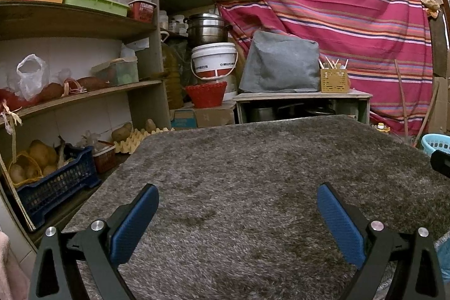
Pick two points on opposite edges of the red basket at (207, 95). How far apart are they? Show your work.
Real span ≈ 18.3 cm
Opposite edges: (190, 97), (224, 93)
Span in the image = √((224 - 190)² + (97 - 93)²) = 34 px
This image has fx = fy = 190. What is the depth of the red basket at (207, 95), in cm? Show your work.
Depth = focal length × real span / span in the image = 190 × 18.3 / 34 = 102.3 cm
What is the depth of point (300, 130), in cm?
56.4
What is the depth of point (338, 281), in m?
0.120
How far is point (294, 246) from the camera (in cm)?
17.8
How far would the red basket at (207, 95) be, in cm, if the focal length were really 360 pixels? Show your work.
Depth = focal length × real span / span in the image = 360 × 18.3 / 34 = 193.8 cm
